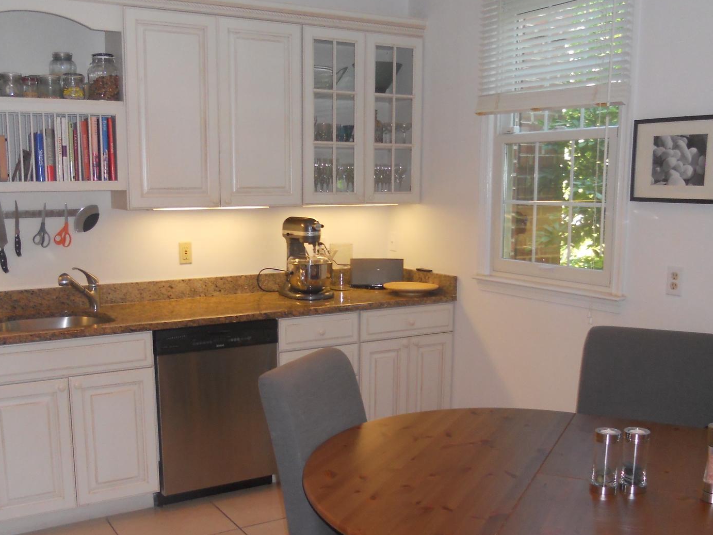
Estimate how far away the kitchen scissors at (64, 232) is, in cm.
398.5
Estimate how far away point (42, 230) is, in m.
3.899
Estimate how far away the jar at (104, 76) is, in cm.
375.1
